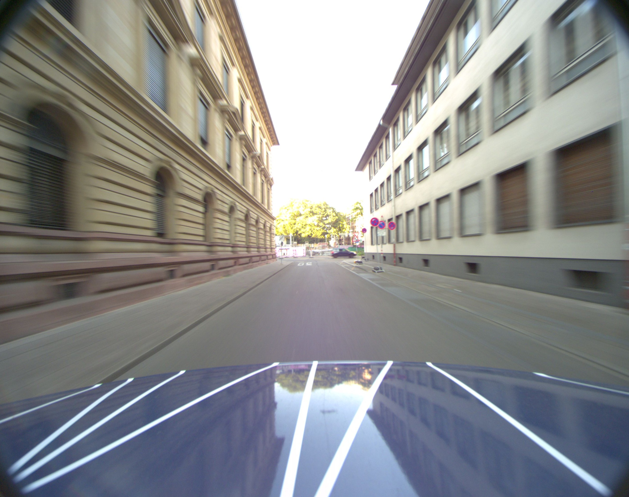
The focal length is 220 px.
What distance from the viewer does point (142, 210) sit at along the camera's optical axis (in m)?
6.68

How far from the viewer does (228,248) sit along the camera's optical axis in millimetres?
13372

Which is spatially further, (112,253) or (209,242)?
(209,242)

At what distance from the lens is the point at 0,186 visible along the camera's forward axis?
367 centimetres

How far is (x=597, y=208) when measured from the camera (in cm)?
497

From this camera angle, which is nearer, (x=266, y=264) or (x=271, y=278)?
(x=271, y=278)

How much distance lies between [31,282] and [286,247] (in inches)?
2252

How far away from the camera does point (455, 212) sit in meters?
9.64

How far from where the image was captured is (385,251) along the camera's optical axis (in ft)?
63.2

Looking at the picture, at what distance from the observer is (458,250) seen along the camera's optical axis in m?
9.55

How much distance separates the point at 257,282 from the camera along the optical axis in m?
11.3

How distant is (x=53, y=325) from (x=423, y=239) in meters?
14.3

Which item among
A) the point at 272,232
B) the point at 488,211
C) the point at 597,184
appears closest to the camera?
the point at 597,184

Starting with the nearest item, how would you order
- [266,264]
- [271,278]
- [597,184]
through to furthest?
[597,184] < [271,278] < [266,264]

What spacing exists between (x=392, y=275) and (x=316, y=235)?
57788mm

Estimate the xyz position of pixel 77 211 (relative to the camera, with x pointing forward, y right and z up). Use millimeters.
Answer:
(5201, -5604, 927)

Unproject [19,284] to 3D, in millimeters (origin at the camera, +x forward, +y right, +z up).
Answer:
(3741, -5014, -571)

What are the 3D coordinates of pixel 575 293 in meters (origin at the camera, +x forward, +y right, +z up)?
(5.44, 6.41, -1.04)

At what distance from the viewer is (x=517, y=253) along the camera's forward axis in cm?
676

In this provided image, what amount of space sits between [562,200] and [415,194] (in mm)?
8041

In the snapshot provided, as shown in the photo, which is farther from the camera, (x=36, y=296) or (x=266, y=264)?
(x=266, y=264)

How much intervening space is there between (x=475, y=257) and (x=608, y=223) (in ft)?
12.7

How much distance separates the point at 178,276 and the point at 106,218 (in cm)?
315
